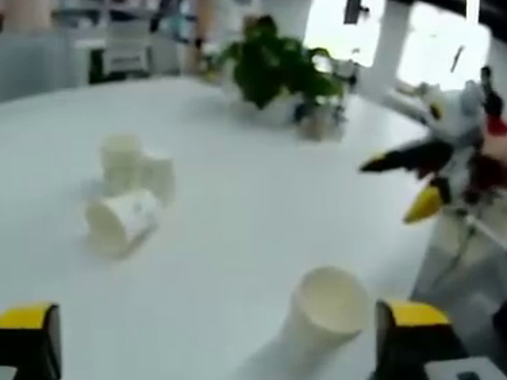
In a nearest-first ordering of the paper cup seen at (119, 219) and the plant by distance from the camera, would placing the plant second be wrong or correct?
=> Correct
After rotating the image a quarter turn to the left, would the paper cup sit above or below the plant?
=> Below
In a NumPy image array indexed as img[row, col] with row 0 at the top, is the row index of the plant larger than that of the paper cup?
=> No
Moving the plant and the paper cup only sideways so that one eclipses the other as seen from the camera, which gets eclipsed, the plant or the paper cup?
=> The plant
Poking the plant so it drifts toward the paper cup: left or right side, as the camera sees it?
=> Right
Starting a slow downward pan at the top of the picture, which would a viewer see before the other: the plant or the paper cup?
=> The plant
